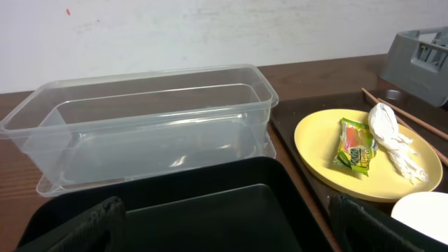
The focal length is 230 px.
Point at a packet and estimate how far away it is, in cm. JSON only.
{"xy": [356, 144], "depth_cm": 33.3}
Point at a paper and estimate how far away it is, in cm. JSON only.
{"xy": [395, 141], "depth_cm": 31.8}
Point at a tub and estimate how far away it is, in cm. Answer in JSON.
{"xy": [148, 80], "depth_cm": 36.0}
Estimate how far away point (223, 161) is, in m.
0.324
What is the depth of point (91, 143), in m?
0.264
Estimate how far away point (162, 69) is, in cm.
56.9
